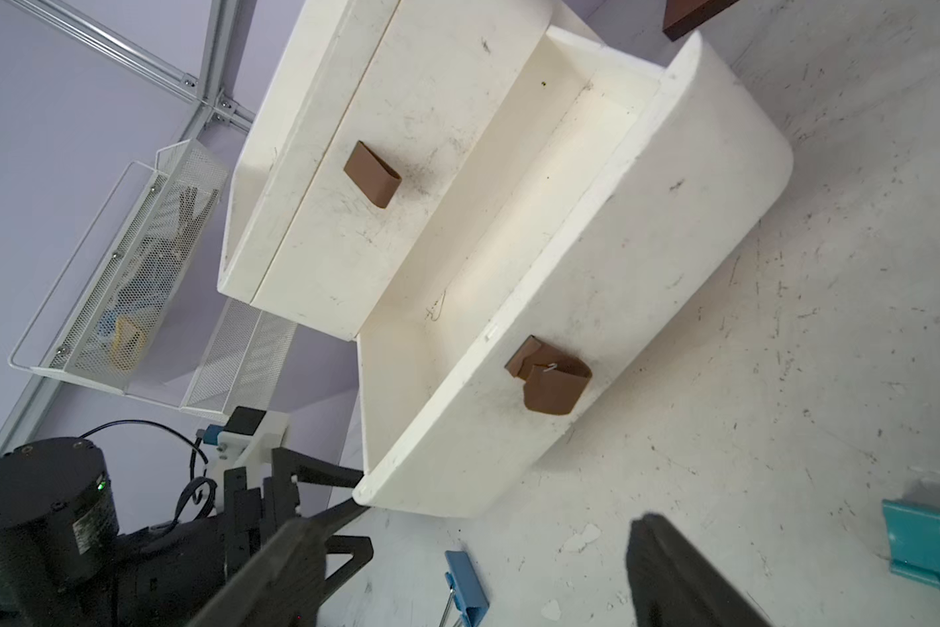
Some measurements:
| jaw alignment to the bottom drawer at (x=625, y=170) | 2.3 inches to the right; 1.9 inches up |
| fingers to the bottom drawer forward along the tool axis | 4.3 inches |
